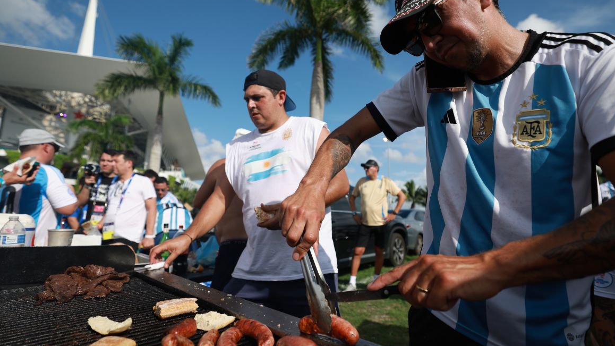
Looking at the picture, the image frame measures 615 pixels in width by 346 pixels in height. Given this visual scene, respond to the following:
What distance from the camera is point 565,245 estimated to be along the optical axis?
3.52ft

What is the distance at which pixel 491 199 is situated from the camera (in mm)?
1522

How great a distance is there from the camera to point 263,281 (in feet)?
8.91

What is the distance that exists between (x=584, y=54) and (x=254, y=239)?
7.71 ft

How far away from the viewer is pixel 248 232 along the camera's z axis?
290cm

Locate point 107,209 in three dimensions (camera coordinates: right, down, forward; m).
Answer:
(-3.56, 0.65, 5.88)

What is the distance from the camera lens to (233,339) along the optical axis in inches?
56.7

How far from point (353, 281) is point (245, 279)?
14.6 feet

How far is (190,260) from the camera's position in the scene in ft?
18.1

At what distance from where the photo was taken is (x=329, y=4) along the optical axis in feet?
46.4

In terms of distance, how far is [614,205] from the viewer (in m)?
1.06

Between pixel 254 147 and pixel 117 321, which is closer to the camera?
pixel 117 321

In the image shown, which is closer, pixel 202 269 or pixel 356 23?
pixel 202 269

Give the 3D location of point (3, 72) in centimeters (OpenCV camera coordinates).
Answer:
(-3272, -1084, 3533)

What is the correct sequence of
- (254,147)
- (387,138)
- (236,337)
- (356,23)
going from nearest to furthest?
(236,337) → (387,138) → (254,147) → (356,23)

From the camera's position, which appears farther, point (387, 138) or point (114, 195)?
point (114, 195)

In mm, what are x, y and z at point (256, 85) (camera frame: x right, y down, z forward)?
(-487, -820, 3173)

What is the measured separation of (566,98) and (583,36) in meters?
0.28

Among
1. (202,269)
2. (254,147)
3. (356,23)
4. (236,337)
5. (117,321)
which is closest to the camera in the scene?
(236,337)

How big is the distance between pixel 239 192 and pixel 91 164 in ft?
19.1

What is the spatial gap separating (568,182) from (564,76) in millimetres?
432

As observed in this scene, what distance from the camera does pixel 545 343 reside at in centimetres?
142

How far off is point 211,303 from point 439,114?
1643 mm
